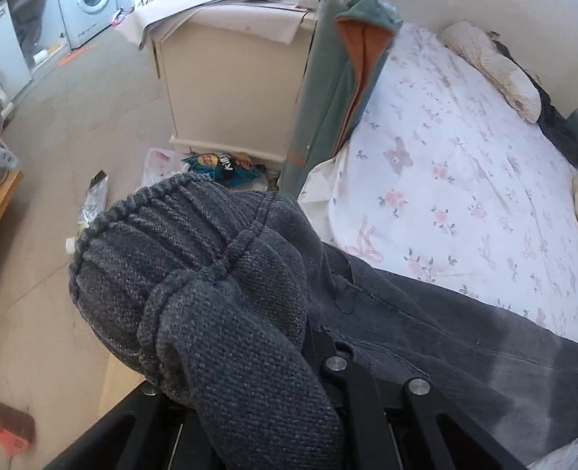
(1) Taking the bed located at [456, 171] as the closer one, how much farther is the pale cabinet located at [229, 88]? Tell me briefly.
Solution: Roughly 5.4 inches farther from the camera.
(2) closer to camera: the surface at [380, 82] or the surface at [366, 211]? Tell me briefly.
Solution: The closer one is the surface at [366, 211].
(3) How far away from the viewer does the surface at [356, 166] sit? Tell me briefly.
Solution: I'd estimate 13.6 inches.
